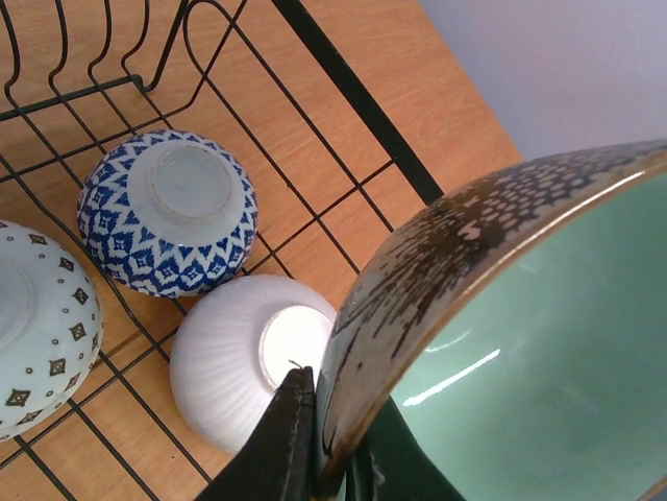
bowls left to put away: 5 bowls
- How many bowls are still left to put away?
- 5 bowls
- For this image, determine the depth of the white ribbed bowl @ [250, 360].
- 0.226 m
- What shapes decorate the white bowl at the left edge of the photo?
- Small brown diamonds
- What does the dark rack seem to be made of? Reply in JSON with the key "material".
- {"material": "metal wire"}
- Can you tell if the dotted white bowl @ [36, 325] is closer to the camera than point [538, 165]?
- No
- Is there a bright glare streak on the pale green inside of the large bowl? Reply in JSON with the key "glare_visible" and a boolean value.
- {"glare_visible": true}
